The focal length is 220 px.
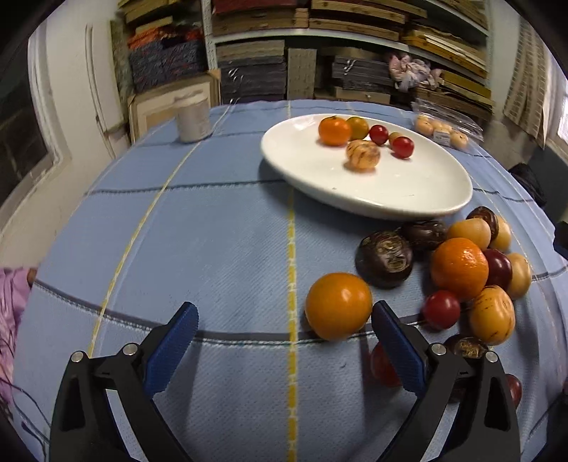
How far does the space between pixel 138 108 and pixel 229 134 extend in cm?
121.9

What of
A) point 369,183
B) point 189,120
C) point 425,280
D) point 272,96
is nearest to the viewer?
point 425,280

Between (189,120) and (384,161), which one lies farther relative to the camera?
(189,120)

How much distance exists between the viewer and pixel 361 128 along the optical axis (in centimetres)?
27.4

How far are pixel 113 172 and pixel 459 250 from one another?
0.46m

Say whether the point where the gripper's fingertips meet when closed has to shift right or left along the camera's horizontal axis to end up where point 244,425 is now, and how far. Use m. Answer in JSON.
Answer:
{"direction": "left", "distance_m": 0.022}

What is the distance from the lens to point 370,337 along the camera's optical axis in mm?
120

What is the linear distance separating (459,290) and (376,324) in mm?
67

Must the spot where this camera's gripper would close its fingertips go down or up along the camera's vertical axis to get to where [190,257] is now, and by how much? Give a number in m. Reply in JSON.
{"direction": "up", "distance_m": 0.022}

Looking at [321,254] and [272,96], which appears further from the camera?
[272,96]

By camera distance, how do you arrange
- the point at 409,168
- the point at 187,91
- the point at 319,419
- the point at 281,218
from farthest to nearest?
the point at 187,91
the point at 409,168
the point at 281,218
the point at 319,419

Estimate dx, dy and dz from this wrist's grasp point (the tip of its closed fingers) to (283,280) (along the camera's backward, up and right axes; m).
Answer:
(-0.020, 0.008, -0.001)

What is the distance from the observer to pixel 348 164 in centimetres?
24.5

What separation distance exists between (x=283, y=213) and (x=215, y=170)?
0.12 m

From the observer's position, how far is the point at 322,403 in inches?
3.76

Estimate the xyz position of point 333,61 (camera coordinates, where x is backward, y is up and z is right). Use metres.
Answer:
(-0.924, 1.044, 0.278)

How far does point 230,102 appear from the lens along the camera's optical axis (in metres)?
1.11

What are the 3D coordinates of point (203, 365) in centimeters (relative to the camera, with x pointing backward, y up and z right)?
(-11.1, -7.5, -5.0)

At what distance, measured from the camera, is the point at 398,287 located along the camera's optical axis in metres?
0.14

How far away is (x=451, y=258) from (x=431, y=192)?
126 mm

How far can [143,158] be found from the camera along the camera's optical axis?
0.30 m

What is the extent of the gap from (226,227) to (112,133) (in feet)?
4.74

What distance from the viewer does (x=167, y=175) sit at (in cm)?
25.8

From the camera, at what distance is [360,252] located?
15.0 cm

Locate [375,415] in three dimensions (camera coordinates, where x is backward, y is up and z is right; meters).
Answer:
(-0.087, -0.098, 0.051)

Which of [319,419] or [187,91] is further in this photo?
[187,91]

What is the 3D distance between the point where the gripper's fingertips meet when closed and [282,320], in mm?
15
